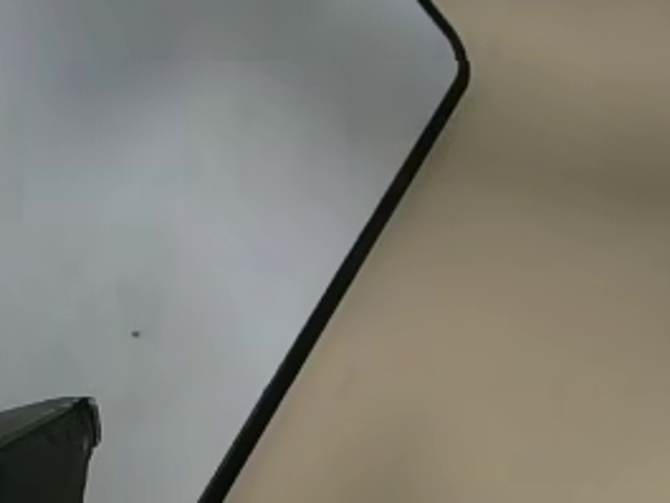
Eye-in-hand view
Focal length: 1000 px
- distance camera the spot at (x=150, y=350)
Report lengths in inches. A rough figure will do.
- 8 inches
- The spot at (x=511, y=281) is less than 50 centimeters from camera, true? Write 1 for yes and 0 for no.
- 1
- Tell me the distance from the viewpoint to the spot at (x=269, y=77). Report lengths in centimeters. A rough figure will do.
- 25 centimeters
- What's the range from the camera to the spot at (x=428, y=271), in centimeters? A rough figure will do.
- 26 centimeters
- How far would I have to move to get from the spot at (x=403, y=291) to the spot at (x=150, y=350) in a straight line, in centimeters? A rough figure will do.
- 7 centimeters
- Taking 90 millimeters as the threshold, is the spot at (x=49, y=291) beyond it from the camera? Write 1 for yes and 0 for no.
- 1
